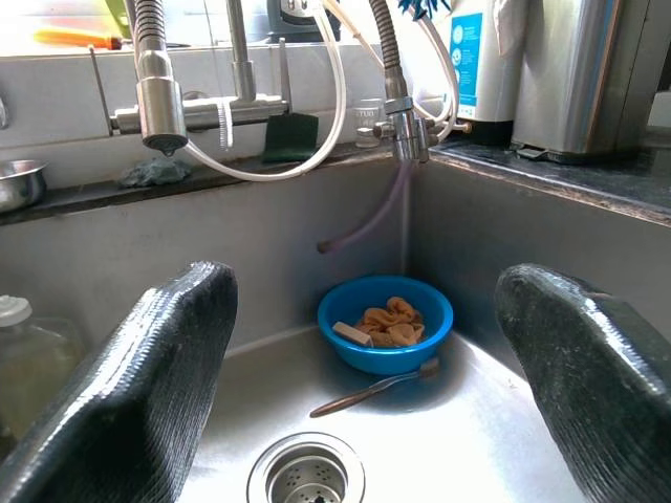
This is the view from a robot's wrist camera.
**Planning a pinch grasp: is the blue bowl narrower than the 30 centimeters finger gap?**
yes

**Pick the nearer of the blue bowl and the drain at <308, 466>.**
Between the blue bowl and the drain at <308, 466>, the one closer to the camera is the drain.

**What's the camera depth reading for the utensil at <22, 180>?**
The camera depth at the utensil at <22, 180> is 37.7 centimeters.

